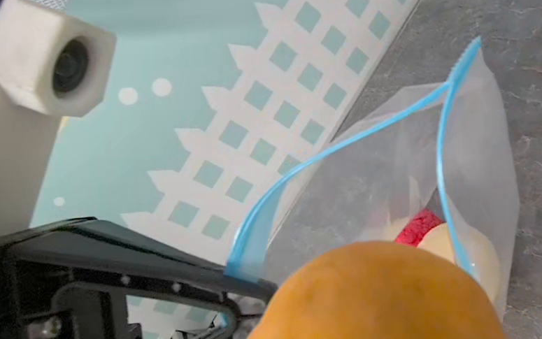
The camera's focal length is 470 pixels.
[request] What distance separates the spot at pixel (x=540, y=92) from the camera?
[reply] 39 centimetres
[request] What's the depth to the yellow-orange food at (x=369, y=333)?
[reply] 7 centimetres
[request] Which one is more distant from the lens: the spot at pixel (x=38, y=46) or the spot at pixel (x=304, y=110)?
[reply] the spot at pixel (x=304, y=110)
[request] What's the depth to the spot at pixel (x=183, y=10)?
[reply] 59 centimetres
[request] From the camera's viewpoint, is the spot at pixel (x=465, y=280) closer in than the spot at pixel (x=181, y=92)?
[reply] yes
